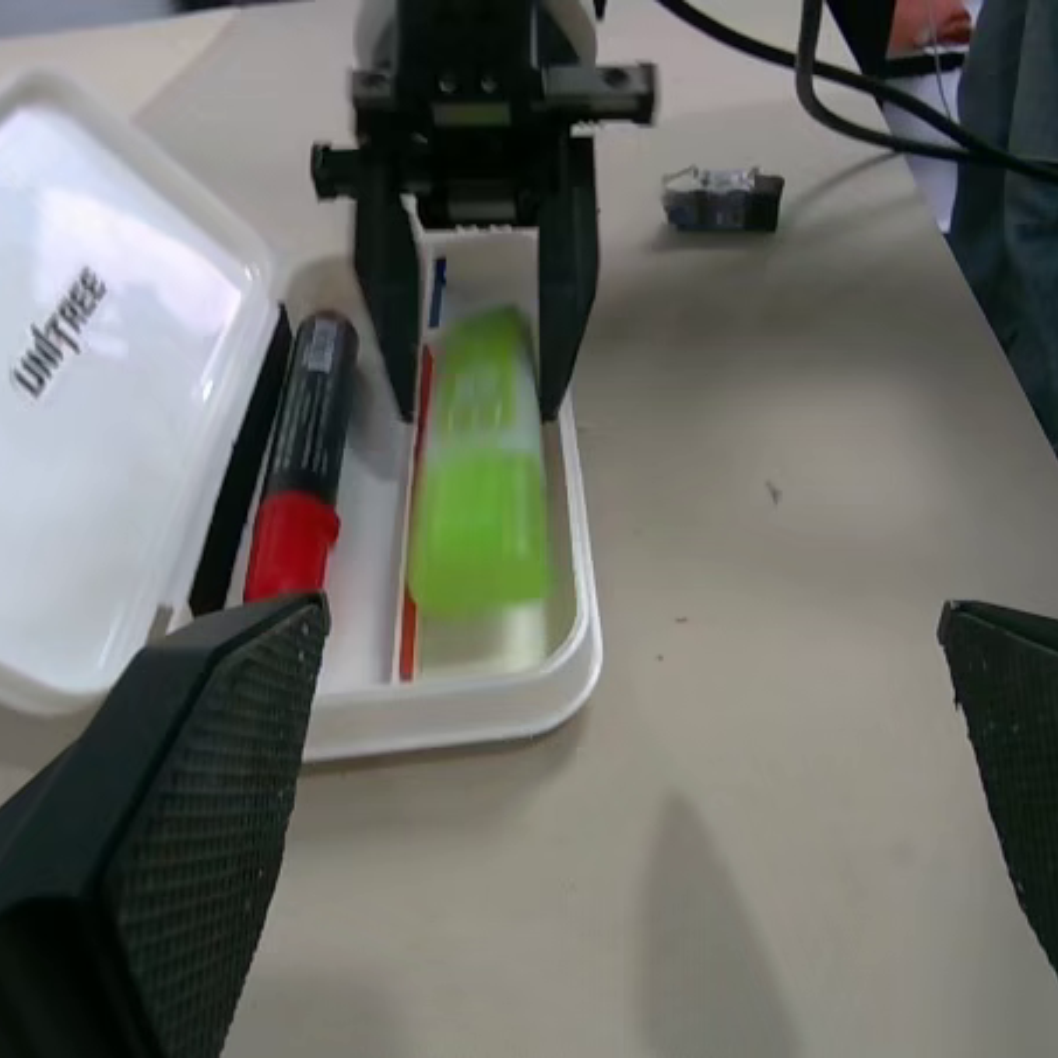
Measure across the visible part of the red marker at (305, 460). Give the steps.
Real size ~ 1.7 cm
Endpoints: (271, 453), (340, 467)
Apparent size = sqrt((340 - 271)**2 + (467 - 453)**2) = 70 px
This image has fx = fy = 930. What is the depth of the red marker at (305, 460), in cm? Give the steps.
Depth = focal length * real size / apparent size = 930 * 1.7 / 70 = 22.6 cm
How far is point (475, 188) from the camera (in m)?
0.241
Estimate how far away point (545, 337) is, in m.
0.237
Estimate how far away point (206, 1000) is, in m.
0.069
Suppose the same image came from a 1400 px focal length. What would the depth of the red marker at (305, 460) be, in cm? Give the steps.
Depth = focal length * real size / apparent size = 1400 * 1.7 / 70 = 34.0 cm
